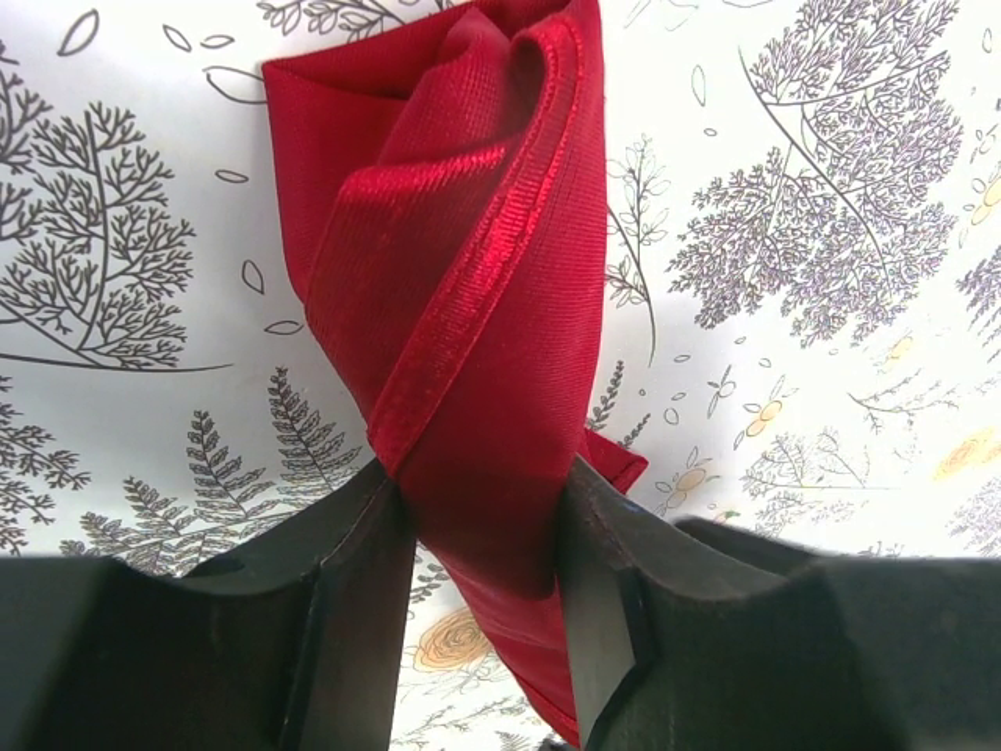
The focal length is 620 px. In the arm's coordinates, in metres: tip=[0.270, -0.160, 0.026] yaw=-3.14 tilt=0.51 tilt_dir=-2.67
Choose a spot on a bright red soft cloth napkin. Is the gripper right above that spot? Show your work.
Bright red soft cloth napkin: at (440, 141)
Going straight down, the gripper lands at: (482, 455)
Error right in the image: about -0.011 m
Error up in the image: about 0.079 m
Image right, in the arm's axes = (cos(yaw), sin(yaw)) = (cos(-3.14), sin(-3.14)) = (-1.000, -0.002)
Image up, in the arm's axes = (-sin(yaw), cos(yaw)) = (0.002, -1.000)
Move = error right * image right + error up * image up = -0.011 * (-1.000, -0.002) + 0.079 * (0.002, -1.000) = (0.011, -0.079) m
Goal = tip + move = (0.270, -0.160) + (0.011, -0.079) = (0.281, -0.239) m
Distance to move = sqrt(0.011^2 + (-0.079)^2) = 0.080 m
Lined up (within 0.02 m)? 0.080 >= 0.02, so no
